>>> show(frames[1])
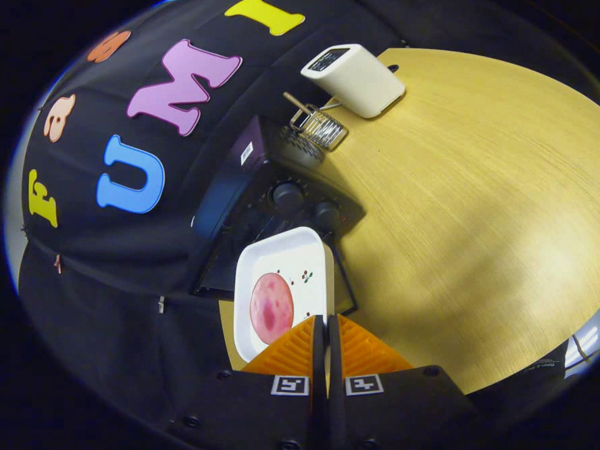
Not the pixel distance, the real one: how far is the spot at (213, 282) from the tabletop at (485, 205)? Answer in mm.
436

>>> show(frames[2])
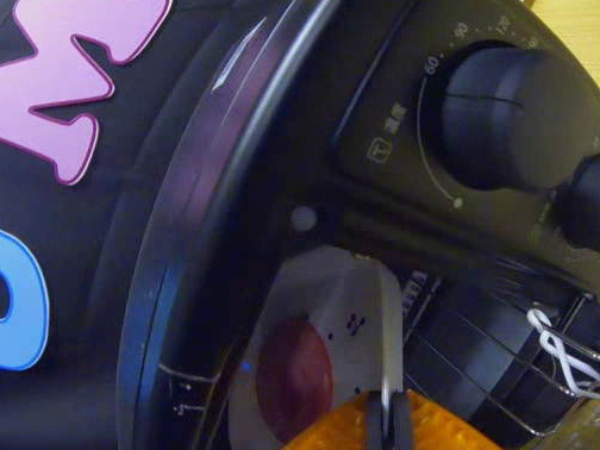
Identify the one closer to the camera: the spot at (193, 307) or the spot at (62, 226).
spot at (193, 307)

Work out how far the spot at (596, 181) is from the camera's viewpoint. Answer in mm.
92

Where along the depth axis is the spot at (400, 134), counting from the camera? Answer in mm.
72

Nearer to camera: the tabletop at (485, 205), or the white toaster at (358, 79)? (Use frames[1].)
tabletop

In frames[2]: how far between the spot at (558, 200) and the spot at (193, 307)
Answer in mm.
103

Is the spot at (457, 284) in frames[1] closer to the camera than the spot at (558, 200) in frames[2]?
no

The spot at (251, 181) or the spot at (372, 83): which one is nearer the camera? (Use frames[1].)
spot at (251, 181)

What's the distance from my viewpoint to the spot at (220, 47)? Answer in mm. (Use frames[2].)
565

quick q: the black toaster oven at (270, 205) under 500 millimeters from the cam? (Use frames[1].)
yes

